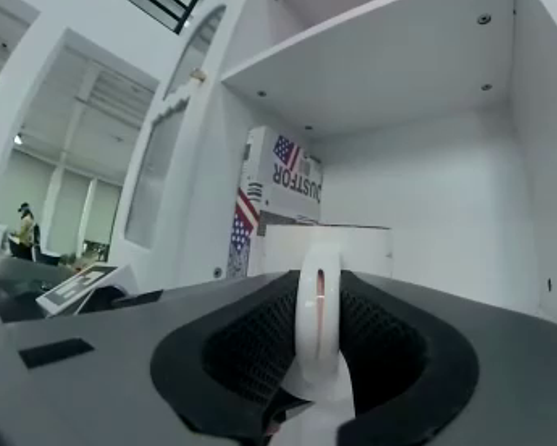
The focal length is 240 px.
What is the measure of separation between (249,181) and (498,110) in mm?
401

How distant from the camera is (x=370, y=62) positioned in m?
0.236

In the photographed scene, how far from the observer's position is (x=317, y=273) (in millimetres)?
111

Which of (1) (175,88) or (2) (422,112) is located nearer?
(2) (422,112)

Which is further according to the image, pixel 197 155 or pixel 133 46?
pixel 133 46

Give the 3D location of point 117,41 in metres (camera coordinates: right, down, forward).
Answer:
(-1.202, -1.136, 1.279)

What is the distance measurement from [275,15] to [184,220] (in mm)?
448

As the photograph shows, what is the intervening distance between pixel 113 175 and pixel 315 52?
22.329 ft

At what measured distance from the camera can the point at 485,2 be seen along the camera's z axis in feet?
0.362

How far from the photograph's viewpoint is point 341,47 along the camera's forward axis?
0.727 ft

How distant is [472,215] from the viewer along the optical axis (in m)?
0.284

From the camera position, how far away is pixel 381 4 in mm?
154

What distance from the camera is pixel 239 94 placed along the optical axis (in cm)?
35.3

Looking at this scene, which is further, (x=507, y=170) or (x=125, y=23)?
(x=125, y=23)

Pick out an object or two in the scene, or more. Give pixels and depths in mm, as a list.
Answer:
- box [272, 194]: 371 mm
- white handle [318, 317]: 105 mm

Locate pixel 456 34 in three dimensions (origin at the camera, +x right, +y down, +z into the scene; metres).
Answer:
(0.185, -0.190, 0.160)

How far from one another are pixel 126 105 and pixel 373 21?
2.914 meters

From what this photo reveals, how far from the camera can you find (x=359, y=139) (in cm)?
42.3
